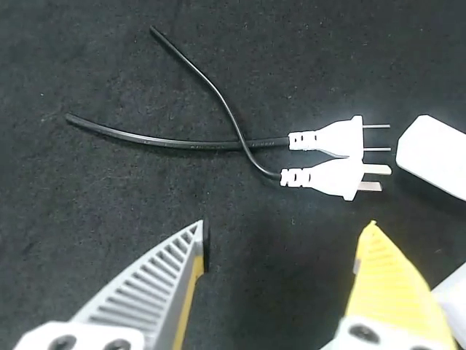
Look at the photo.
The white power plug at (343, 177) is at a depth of 16.2 cm.
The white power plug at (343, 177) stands 2.0 cm high.
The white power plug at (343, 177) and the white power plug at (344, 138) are 2.3 cm apart.
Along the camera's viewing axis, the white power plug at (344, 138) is 17.4 cm out.
